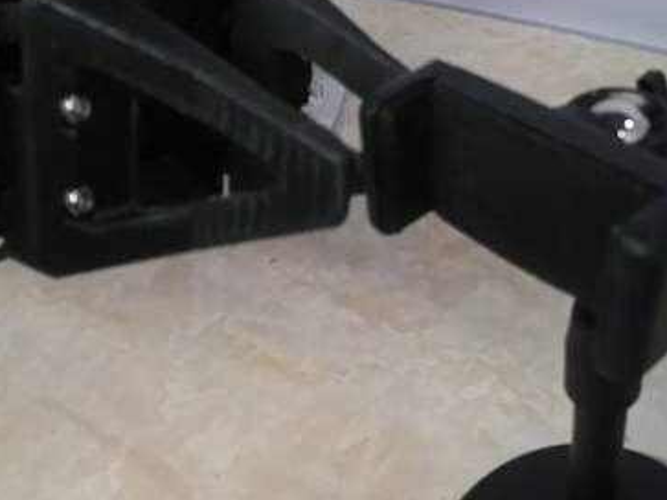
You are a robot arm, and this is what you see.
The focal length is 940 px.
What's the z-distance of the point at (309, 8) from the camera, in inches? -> 9.2 in.
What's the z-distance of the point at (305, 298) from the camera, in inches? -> 18.6 in.
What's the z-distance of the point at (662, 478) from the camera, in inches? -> 13.7 in.
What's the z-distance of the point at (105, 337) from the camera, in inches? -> 18.7 in.
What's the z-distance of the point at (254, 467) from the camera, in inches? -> 15.8 in.
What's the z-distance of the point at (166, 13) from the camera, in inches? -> 8.9 in.
